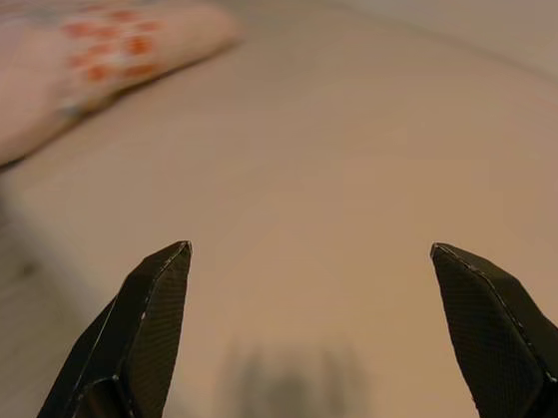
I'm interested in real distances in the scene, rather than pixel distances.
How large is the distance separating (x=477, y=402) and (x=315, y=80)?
0.71 metres

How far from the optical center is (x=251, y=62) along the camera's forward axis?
0.79 metres

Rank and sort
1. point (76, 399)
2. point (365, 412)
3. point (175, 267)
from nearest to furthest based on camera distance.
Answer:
1. point (76, 399)
2. point (175, 267)
3. point (365, 412)

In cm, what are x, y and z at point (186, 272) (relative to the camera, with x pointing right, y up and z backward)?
(-2.5, -1.7, -11.1)

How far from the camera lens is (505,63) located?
0.78 m

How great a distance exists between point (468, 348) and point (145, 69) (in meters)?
0.77

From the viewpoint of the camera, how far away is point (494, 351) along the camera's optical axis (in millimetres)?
81

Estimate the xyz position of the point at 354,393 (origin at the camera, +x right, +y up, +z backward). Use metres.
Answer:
(0.069, -0.167, -0.369)

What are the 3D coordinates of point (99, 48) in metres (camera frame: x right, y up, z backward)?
(-0.300, 0.269, -0.672)

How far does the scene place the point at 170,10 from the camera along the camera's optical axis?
0.79 meters

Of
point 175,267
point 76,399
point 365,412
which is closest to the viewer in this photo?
point 76,399

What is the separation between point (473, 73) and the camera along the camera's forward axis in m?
0.76

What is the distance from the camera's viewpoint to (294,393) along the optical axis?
369 mm

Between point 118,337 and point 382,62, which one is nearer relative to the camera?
point 118,337

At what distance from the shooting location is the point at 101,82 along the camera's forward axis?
67.8 cm

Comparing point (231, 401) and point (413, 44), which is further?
point (413, 44)

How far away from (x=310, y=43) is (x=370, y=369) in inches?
25.85

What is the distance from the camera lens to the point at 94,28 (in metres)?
0.68

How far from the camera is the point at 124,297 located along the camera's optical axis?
0.268ft

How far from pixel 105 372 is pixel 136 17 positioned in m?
0.80

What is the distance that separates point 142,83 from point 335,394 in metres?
0.64

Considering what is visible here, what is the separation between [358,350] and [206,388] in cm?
14.8
